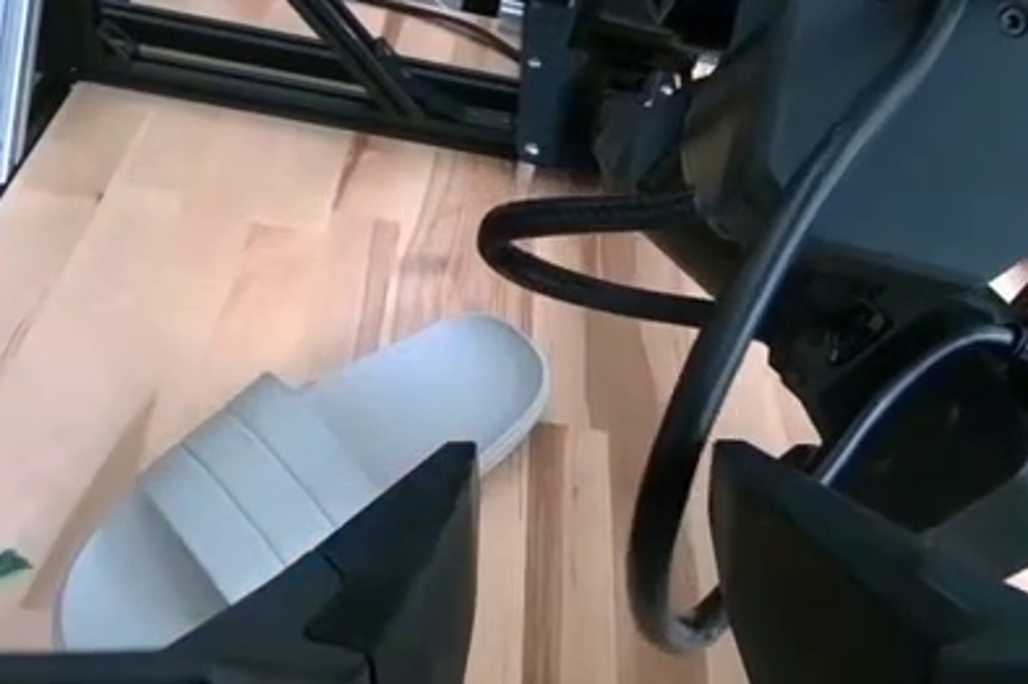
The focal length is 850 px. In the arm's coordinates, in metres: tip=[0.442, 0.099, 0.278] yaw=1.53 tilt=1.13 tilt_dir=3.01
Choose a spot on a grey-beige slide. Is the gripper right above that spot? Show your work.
Grey-beige slide: at (303, 450)
Spot straight below the gripper: below the picture
Error right in the picture ≈ -0.064 m
Error up in the picture ≈ 0.147 m
Picture right, in the arm's axes = (cos(yaw), sin(yaw)) = (cos(1.53), sin(1.53)) = (0.041, 0.999)
Picture up, in the arm's axes = (-sin(yaw), cos(yaw)) = (-0.999, 0.041)
Move = error right * picture right + error up * picture up = -0.064 * (0.041, 0.999) + 0.147 * (-0.999, 0.041) = (-0.149, -0.058) m
New position = tip + move = (0.442, 0.099) + (-0.149, -0.058) = (0.293, 0.041) m
Length of the move = sqrt((-0.149)^2 + (-0.058)^2) = 0.160 m
Lined up (within 0.02 m)? 0.160 >= 0.02, so no
